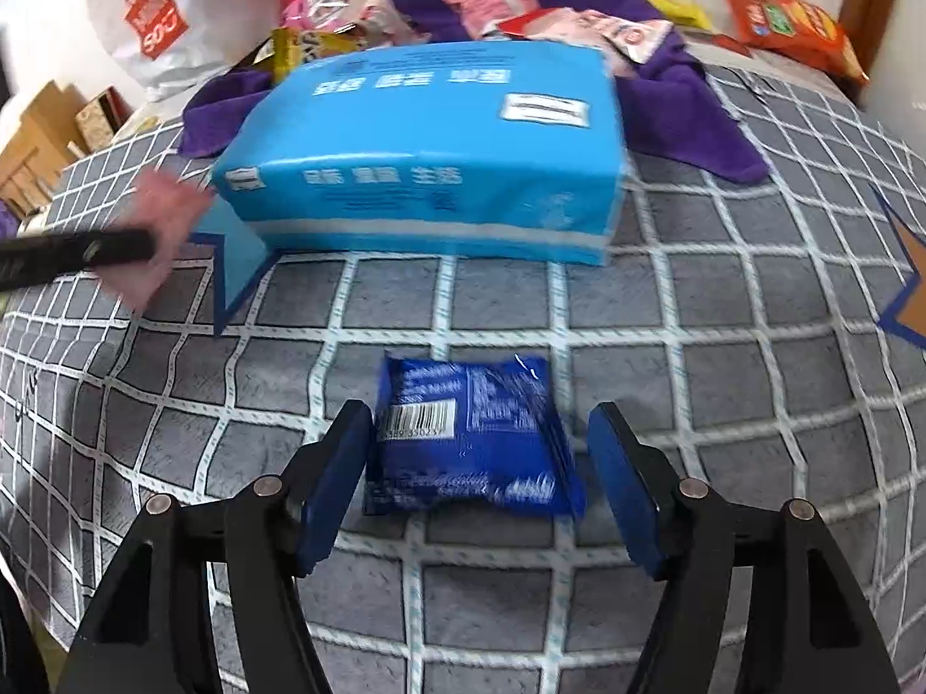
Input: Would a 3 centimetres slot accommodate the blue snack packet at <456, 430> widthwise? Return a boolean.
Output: false
